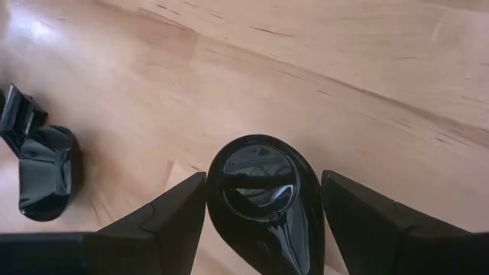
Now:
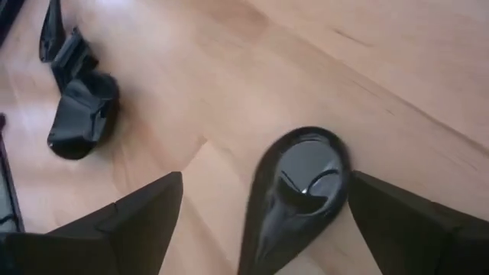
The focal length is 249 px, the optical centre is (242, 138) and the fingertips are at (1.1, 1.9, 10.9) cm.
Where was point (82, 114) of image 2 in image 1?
[47, 171]
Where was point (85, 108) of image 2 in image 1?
[48, 165]
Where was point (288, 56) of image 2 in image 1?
[224, 64]
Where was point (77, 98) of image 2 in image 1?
[35, 157]
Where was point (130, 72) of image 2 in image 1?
[82, 117]
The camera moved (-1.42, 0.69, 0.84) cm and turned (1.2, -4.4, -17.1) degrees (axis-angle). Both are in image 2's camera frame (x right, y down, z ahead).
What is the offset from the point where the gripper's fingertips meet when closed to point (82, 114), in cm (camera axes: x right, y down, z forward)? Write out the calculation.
Match in image 1: (47, 171)
Lens distortion: small
With the camera's turn undone = (47, 171) rotated by (-1.2, 4.4, 17.1) degrees = (74, 121)
Shift in x = 74 - 82 = -8 px, too small to triangulate
Estimated depth ~ 23.1 cm
Right of the camera ~ -15.0 cm
Down from the camera ~ -2.3 cm
From the fingertips = (right, down, depth) - fingertips = (-15.0, -2.3, 23.1) - (1.1, 1.9, 10.9) = (-16.1, -4.2, 12.2) cm
Between the fingers? no
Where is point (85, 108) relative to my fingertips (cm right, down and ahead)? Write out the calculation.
Match in image 1: (48, 165)
Lens distortion: small
With the camera's turn undone = (48, 165) rotated by (-1.2, 4.4, 17.1) degrees = (77, 116)
Shift in x = 77 - 85 = -8 px, too small to triangulate
Estimated depth ~ 23.0 cm
Right of the camera ~ -14.7 cm
Down from the camera ~ -2.8 cm
From the fingertips = (right, down, depth) - fingertips = (-14.7, -2.8, 23.0) - (1.1, 1.9, 10.9) = (-15.8, -4.7, 12.1) cm
Between the fingers? no
